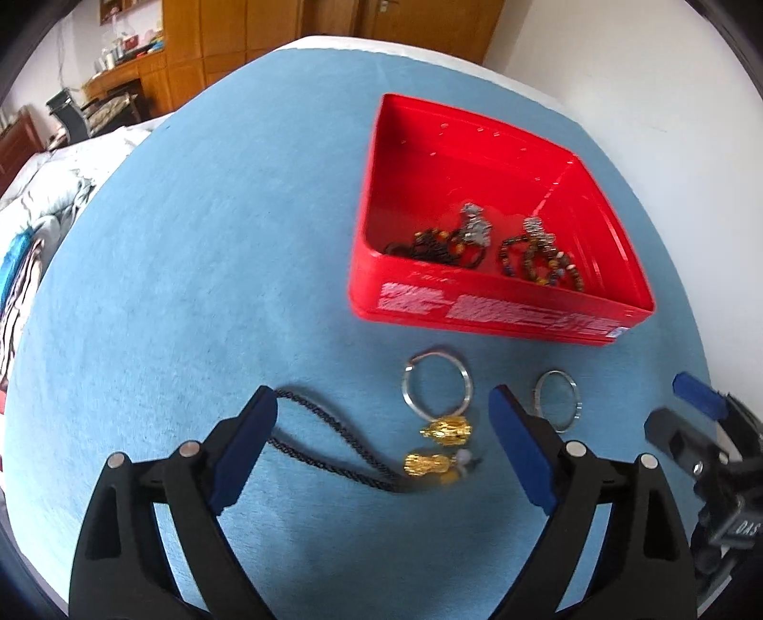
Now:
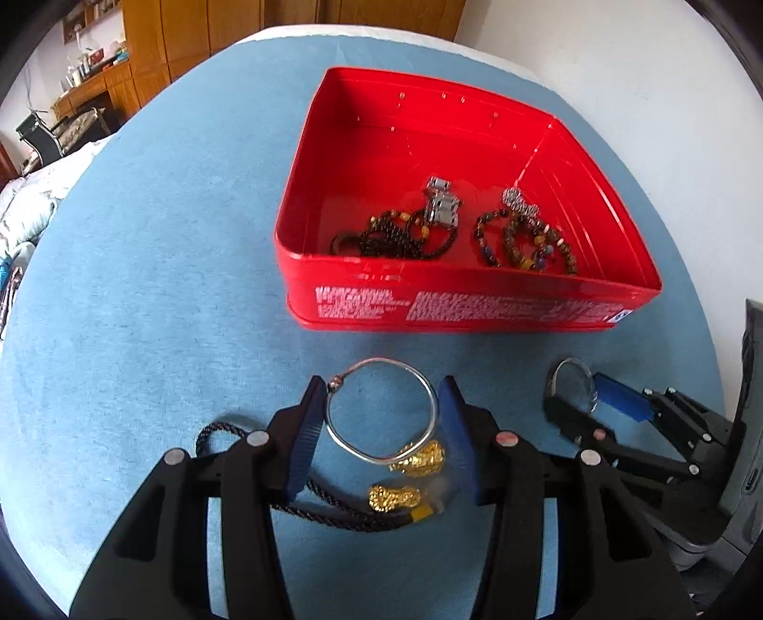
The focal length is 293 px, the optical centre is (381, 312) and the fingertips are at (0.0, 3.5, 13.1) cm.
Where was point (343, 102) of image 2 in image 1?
[393, 126]
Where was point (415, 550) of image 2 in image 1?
[439, 512]
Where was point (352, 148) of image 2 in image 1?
[399, 168]
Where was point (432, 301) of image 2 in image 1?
[469, 303]
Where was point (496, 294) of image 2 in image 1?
[520, 302]
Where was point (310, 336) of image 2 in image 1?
[364, 324]
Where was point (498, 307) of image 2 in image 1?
[518, 313]
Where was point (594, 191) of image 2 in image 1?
[603, 223]
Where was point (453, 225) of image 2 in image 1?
[485, 245]
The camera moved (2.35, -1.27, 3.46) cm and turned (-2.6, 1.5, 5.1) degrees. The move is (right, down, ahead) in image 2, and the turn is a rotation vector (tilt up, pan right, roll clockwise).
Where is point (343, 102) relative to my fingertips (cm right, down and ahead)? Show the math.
Match in image 1: (393, 126)
Lens distortion: too large to triangulate
Estimated depth ≈ 22.6 cm
Right of the camera ≈ -3.7 cm
Down from the camera ≈ -20.1 cm
From the fingertips = (right, down, depth) − fingertips = (-3.7, -20.1, 22.6) − (0.0, 3.5, 13.1) = (-3.7, -23.6, 9.5) cm
Between the fingers? no
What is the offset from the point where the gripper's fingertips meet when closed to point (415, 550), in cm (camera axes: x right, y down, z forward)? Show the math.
Match in image 1: (439, 512)
Lens distortion: too large to triangulate
Estimated depth ≈ 11.2 cm
Right of the camera ≈ 1.7 cm
Down from the camera ≈ 12.1 cm
From the fingertips = (right, down, depth) − fingertips = (1.7, 12.1, 11.2) − (0.0, 3.5, 13.1) = (1.7, 8.6, -1.9) cm
Between the fingers? no
